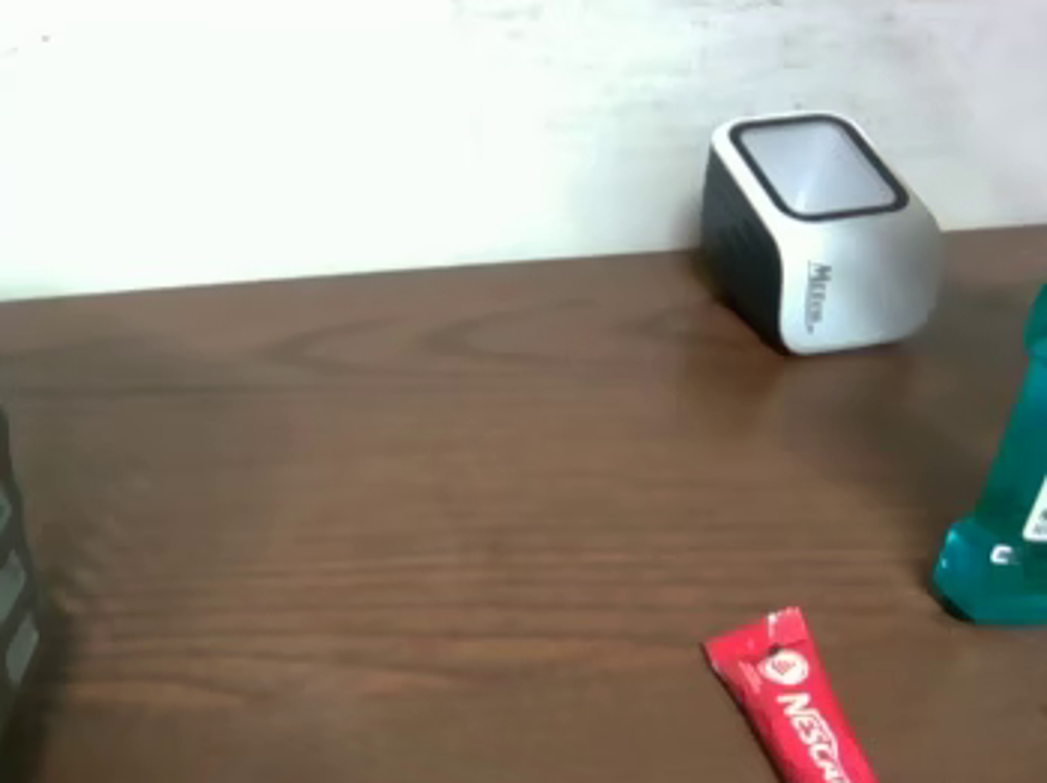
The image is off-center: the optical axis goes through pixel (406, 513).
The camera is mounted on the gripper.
What is the 3D position of the red sachet relative to the camera, given as x, y, z in m with axes x right, y down, z forward?
(0.115, 0.047, 0.313)
Could you estimate the x, y, z coordinates of the small white-and-grey scanner relative to the camera? I'd like them in m, and the axes are x right, y down, z forward.
(0.196, -0.123, 0.456)
